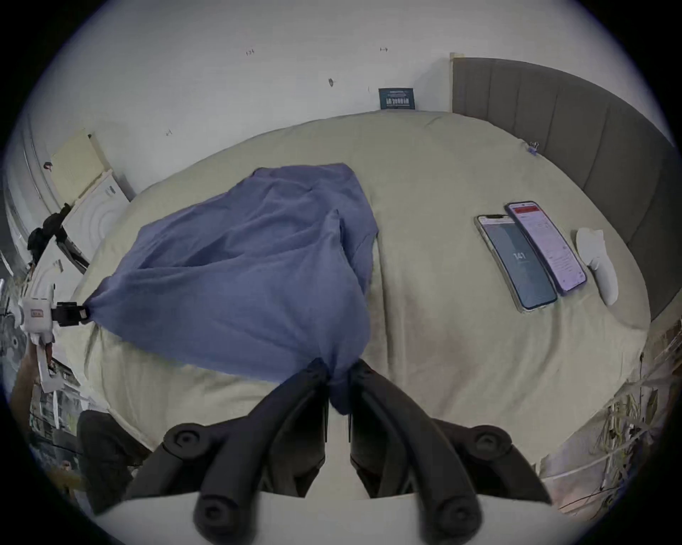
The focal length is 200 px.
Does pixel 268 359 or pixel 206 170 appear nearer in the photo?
pixel 268 359

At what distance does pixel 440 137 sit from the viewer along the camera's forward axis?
39.6 cm

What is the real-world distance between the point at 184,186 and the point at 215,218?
485 millimetres

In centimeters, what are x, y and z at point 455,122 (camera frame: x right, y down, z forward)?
(38.2, -50.0, 47.7)

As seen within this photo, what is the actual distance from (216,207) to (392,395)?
1.314ft

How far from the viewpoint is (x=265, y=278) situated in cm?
20.0

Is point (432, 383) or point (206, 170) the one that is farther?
point (206, 170)

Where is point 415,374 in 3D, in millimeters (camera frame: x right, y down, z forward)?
(61, 83, 145)

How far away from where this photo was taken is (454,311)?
0.169 metres

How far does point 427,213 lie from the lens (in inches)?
9.65

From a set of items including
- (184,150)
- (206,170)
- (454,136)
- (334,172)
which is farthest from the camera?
(184,150)

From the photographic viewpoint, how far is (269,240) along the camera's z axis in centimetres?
23.6

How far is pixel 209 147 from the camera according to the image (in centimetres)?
83.6

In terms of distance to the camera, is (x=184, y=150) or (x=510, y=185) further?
(x=184, y=150)

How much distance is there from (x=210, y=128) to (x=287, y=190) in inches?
39.72

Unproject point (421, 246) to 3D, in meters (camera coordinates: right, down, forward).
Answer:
(0.091, -0.031, 0.218)

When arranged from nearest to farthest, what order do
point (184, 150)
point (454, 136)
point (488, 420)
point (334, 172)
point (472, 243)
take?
point (488, 420) → point (472, 243) → point (334, 172) → point (454, 136) → point (184, 150)

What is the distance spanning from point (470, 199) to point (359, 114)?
76.0 cm

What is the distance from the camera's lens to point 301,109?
76.4 centimetres

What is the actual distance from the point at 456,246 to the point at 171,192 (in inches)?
36.36

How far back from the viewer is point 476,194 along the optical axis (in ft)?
0.833

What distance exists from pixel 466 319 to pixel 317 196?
0.236m

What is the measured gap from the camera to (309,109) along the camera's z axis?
0.766 metres
